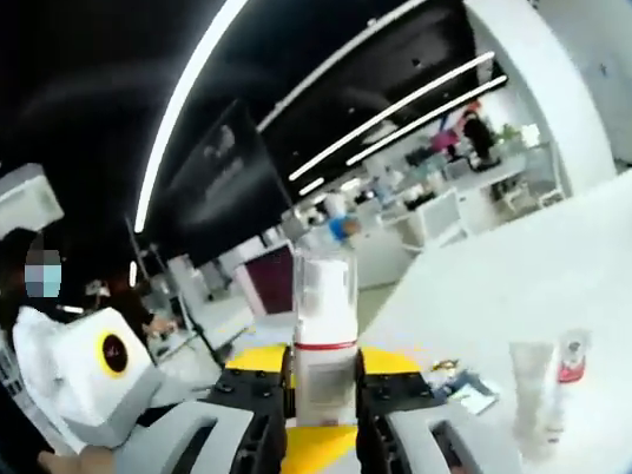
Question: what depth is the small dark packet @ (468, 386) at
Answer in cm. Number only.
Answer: 33

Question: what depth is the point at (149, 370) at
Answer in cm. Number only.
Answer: 11

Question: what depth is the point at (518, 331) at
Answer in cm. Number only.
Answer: 36

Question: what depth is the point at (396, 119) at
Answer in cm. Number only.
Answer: 456

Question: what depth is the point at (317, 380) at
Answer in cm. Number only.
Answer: 10

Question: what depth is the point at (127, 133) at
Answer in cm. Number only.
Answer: 185

